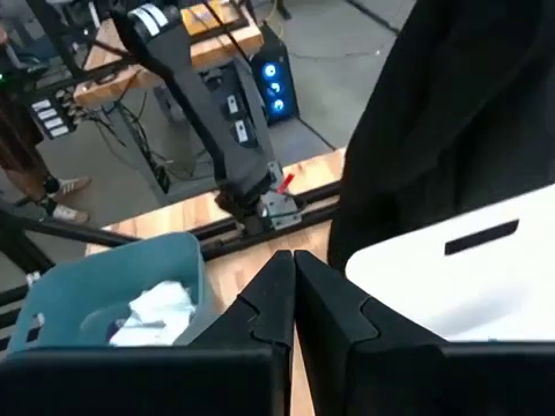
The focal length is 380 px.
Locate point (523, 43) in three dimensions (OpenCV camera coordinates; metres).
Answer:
(0.215, -0.144, 0.334)

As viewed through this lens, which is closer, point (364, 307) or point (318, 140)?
point (364, 307)

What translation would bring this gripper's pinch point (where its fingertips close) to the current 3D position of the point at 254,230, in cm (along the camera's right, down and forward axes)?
(-4.8, 2.2, 56.8)

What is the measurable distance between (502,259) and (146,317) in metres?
0.481

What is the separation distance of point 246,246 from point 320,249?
136 millimetres

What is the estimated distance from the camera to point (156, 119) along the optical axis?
2.535 m

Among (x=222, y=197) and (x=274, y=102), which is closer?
(x=222, y=197)

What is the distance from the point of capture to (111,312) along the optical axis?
62.6cm

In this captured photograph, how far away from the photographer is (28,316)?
539mm

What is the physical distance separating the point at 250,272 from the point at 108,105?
1.191 m

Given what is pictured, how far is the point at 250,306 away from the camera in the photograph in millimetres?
70

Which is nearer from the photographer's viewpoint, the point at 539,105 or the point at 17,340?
the point at 539,105

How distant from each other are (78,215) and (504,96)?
2288mm

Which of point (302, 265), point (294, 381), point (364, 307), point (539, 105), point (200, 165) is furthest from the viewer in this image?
point (200, 165)

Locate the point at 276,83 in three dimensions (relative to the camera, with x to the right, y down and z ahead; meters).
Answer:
(-0.006, -0.757, 2.291)

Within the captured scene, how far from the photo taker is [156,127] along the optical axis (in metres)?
2.465

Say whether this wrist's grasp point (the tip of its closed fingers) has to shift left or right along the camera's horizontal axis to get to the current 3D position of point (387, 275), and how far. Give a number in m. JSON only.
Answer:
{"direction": "right", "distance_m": 0.105}

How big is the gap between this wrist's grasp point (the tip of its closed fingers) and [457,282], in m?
0.376

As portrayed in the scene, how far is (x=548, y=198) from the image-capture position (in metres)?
0.375

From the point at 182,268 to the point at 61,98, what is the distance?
131.7 cm

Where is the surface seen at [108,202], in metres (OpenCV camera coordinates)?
(-1.004, -0.031, 2.186)

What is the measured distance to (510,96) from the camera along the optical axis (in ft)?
1.211

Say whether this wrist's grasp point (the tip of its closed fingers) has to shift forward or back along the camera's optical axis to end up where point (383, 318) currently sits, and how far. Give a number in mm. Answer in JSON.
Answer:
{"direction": "back", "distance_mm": 43}

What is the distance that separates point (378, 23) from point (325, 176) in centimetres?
284.2

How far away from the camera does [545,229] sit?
0.403 m

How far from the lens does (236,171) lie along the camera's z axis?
1.891ft

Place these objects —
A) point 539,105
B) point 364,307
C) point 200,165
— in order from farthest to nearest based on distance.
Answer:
point 200,165 → point 539,105 → point 364,307
